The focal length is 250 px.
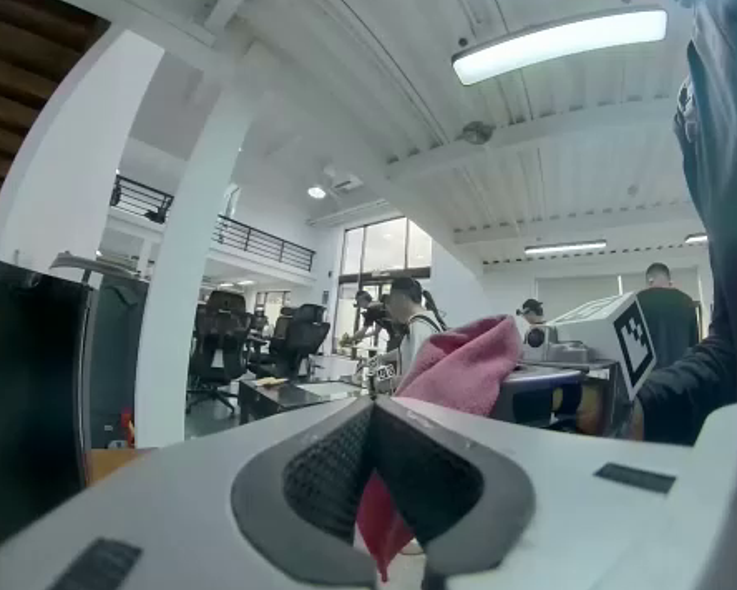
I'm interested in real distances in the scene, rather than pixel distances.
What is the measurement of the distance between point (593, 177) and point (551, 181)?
18.61 inches

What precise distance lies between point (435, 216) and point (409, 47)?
230.8 cm

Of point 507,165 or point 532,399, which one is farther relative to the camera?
point 507,165

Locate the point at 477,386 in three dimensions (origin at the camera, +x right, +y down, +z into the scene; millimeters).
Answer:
(60, 52, 131)

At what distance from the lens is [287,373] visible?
2319 millimetres

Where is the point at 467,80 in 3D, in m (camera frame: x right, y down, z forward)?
(0.556, -1.186, 1.061)

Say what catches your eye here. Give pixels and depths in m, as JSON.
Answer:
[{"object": "cloth", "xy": [463, 364], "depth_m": 0.143}]

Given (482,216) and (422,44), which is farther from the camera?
(482,216)

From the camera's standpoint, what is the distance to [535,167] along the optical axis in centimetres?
207.9

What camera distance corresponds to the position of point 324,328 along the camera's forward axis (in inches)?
96.90

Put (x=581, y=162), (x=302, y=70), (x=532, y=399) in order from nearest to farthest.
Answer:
1. (x=532, y=399)
2. (x=302, y=70)
3. (x=581, y=162)

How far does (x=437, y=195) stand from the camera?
2.907m

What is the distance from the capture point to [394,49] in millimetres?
1184

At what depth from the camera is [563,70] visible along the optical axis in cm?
103.9

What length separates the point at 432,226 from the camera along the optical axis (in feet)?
10.904

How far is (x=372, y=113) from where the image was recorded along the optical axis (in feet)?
5.842

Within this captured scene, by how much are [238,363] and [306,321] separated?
77.7 cm

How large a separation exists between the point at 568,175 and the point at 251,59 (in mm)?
3065
